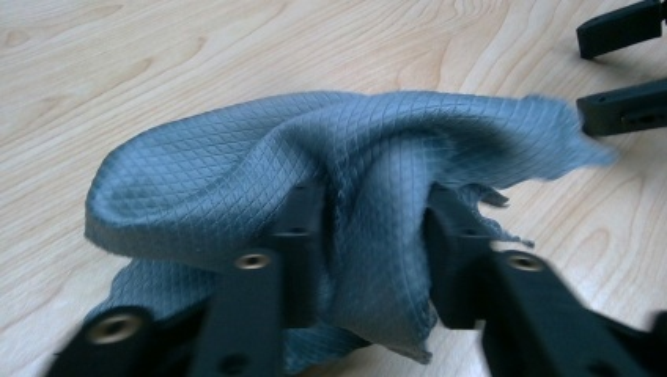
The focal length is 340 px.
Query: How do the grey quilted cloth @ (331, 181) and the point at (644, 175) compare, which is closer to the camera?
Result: Pretty sure it's the grey quilted cloth @ (331, 181).
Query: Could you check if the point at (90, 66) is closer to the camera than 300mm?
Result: Yes
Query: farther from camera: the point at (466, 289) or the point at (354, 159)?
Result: The point at (354, 159).
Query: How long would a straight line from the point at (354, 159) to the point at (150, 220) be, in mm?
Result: Roughly 56mm.
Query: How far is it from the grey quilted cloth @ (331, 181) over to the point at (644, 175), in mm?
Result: approx 183mm
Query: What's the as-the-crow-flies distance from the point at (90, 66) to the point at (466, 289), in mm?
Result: The distance is about 213mm.
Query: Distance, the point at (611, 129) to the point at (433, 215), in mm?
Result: Roughly 160mm.
